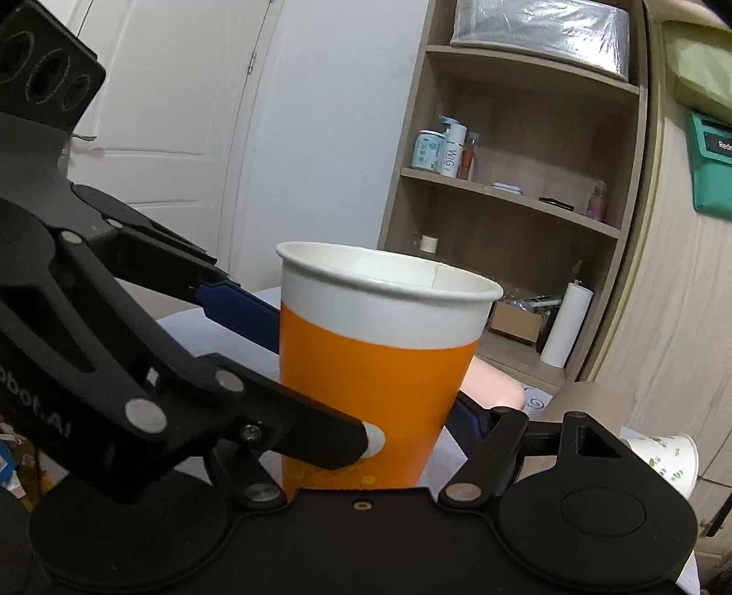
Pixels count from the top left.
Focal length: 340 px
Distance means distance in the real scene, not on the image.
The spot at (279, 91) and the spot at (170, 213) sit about 67 cm from each other.
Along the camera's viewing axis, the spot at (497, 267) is 87 cm out.
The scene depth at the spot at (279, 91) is 117 cm.
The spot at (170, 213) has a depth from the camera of 111 cm.
